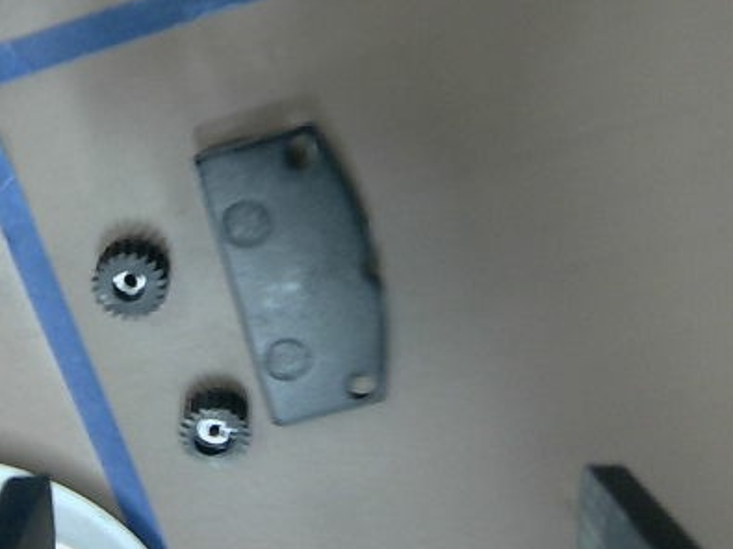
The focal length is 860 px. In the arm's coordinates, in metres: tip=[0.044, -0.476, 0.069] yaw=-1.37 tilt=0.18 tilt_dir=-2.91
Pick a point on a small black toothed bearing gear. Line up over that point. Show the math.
Small black toothed bearing gear: at (132, 275)
Where the gripper would land: (285, 292)
Error right in the image ≈ -0.044 m
Error up in the image ≈ 0.005 m
Image right, in the arm's axes = (cos(yaw), sin(yaw)) = (cos(-1.37), sin(-1.37)) = (0.199, -0.980)
Image up, in the arm's axes = (-sin(yaw), cos(yaw)) = (0.980, 0.199)
Move = error right × image right + error up × image up = -0.044 × (0.199, -0.980) + 0.005 × (0.980, 0.199) = (-0.004, 0.044) m
Goal = tip + move = (0.044, -0.476) + (-0.004, 0.044) = (0.040, -0.432) m
Length of the move = √((-0.004)² + 0.044²) = 0.044 m
Already lined up (within 0.02 m)? 0.044 ≥ 0.02, so no
